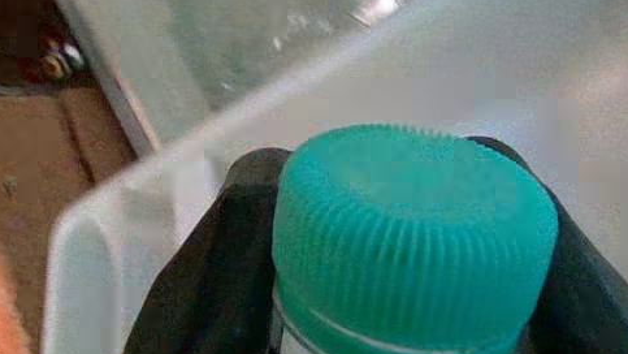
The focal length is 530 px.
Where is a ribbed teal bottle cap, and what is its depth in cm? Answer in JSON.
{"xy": [414, 237], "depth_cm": 5.4}
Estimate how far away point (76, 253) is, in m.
0.262
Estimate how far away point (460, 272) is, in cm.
5.3
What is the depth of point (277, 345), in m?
0.062
